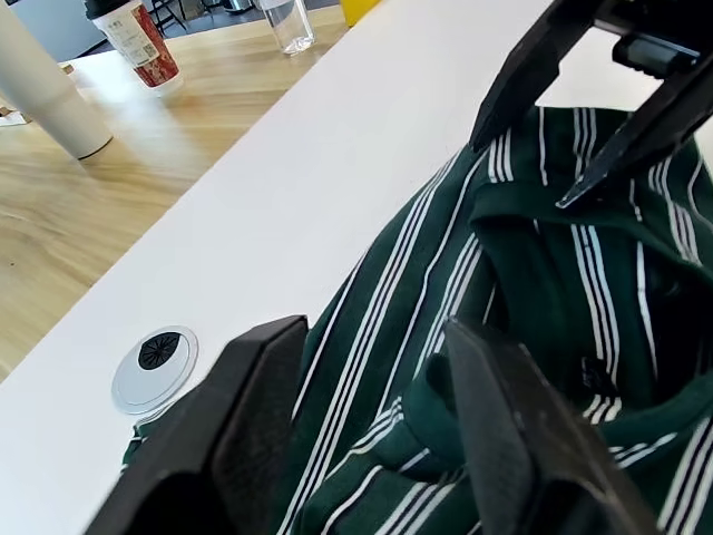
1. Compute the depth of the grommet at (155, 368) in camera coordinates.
218 mm.
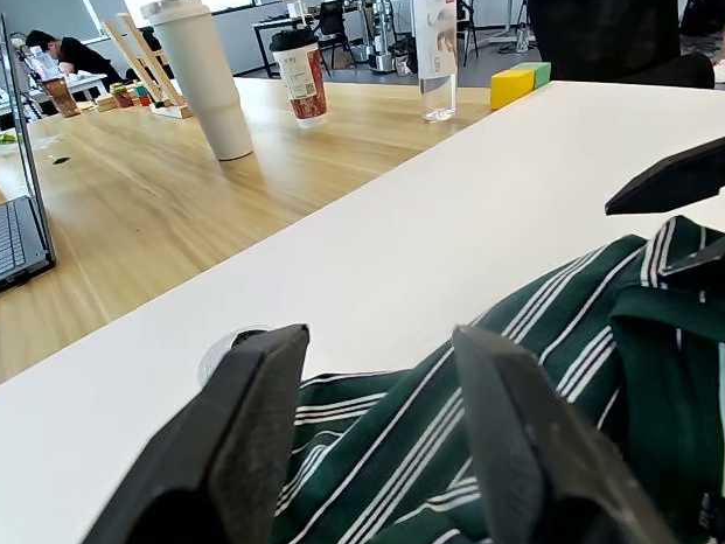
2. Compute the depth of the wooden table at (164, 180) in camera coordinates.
553 mm.
